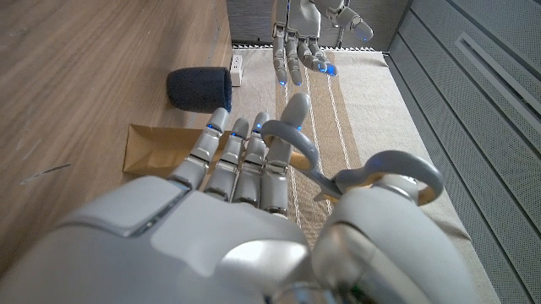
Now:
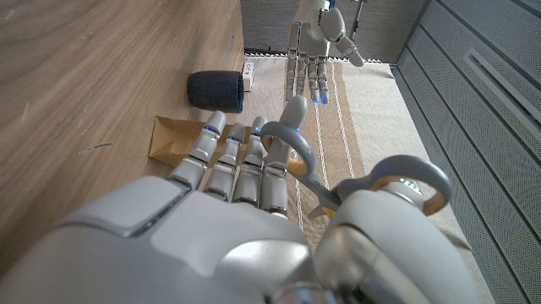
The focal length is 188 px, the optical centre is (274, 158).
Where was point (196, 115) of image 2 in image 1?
[180, 119]
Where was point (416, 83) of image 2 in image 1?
[408, 70]
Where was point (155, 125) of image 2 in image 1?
[129, 134]
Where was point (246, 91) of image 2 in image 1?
[235, 86]
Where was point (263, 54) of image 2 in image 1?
[252, 46]
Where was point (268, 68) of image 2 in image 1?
[258, 61]
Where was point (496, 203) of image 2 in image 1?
[489, 188]
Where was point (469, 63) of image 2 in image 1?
[461, 48]
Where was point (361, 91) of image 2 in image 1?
[355, 81]
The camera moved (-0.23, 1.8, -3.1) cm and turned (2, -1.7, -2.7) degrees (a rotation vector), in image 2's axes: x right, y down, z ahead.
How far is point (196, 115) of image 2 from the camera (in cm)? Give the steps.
Same point in image 1: (180, 119)
Lens distortion: small
Corrected for the turn = (180, 119) rotated by (-2, 1.7, 2.7) degrees = (189, 122)
Shift in x = 189 - 196 = -7 px, too small to triangulate
Depth by eye ≈ 43.6 cm
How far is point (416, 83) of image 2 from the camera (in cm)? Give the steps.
Same point in image 1: (408, 70)
Lens distortion: small, but non-square pixels can throw off triangulation
Depth by eye ≈ 186.8 cm
